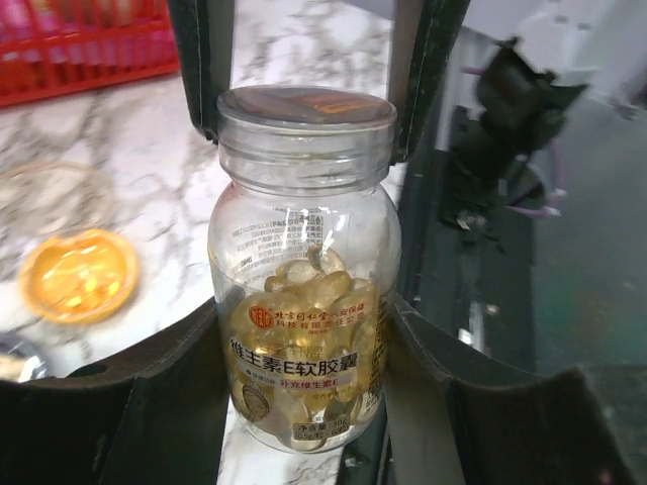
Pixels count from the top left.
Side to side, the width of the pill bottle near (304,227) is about 4.6 cm.
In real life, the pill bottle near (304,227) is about 9.8 cm long.
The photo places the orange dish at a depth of 28.9 cm.
